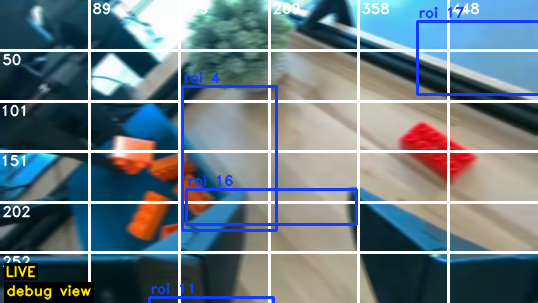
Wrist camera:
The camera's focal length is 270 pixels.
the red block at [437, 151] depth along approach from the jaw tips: 6 inches
